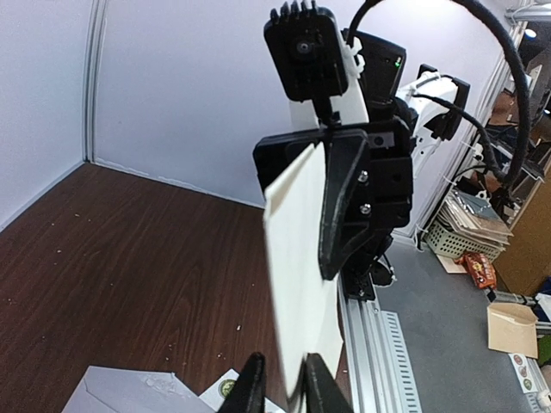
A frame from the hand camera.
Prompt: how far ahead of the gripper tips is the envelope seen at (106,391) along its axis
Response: approx. 93 mm

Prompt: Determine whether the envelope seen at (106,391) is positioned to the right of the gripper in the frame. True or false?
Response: false

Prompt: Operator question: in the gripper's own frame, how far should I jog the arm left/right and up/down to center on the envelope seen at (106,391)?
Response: 226 mm to the left / 229 mm down

